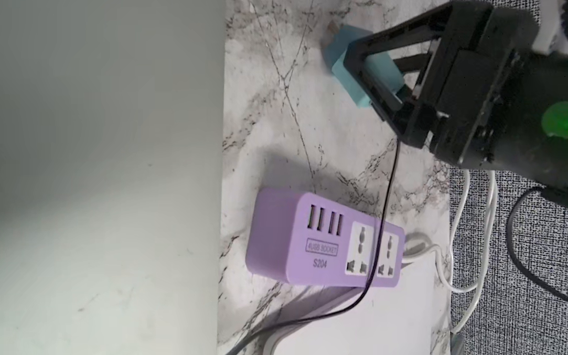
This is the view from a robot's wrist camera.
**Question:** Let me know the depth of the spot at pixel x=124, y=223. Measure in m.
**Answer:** Approx. 0.129 metres

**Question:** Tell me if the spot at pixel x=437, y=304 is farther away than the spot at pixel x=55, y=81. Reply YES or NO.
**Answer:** YES

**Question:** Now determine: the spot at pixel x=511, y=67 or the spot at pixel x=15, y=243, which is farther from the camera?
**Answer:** The spot at pixel x=511, y=67

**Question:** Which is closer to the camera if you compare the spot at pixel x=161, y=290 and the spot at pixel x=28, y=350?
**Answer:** The spot at pixel x=28, y=350

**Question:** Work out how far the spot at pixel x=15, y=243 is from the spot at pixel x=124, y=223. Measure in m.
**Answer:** Approx. 0.032 metres

